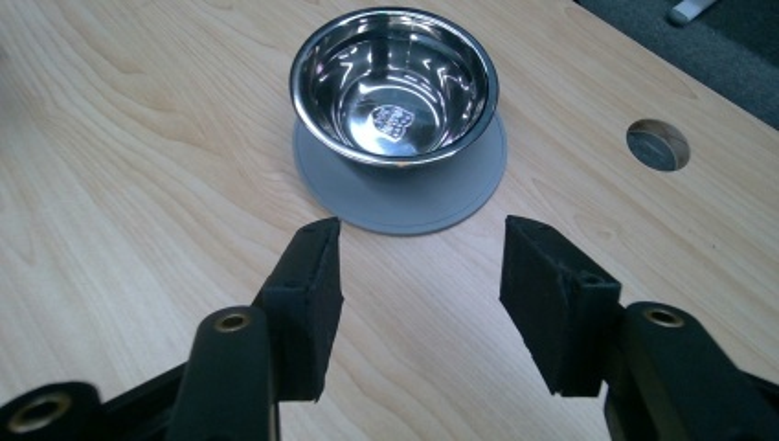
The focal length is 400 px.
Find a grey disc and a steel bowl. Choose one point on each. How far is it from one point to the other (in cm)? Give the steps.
Grey disc: at (394, 201), depth ~ 27.9 cm
Steel bowl: at (394, 76), depth ~ 30.9 cm
Gap in the image plane ~ 9.8 cm
Depth gap = 30.9 - 27.9 = 3.0 cm
Distance = sqrt(gap in the image plane**2 + depth gap**2) = sqrt(9.8**2 + 3.0**2) = 10.2 cm
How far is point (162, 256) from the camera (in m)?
0.261
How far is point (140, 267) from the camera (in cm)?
25.7
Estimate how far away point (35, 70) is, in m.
0.320
